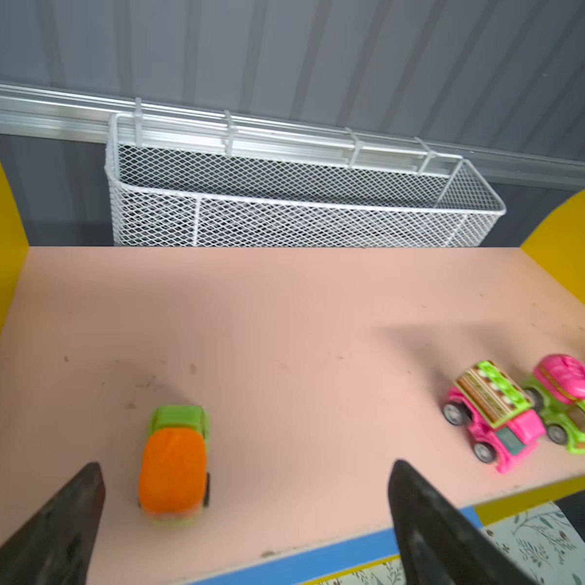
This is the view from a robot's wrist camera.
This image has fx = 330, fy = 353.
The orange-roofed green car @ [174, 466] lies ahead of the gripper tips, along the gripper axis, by 0.9 inches.
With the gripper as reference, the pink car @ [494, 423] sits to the right.
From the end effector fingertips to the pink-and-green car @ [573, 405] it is 8.9 inches.
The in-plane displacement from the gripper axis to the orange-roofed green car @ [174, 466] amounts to 1.0 inches to the left and 1.0 inches down.
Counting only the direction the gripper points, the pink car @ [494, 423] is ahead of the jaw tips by 2.8 inches.
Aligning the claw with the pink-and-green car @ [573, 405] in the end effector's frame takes 7.9 inches to the right and 2.3 inches down.
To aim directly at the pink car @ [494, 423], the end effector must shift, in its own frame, down.
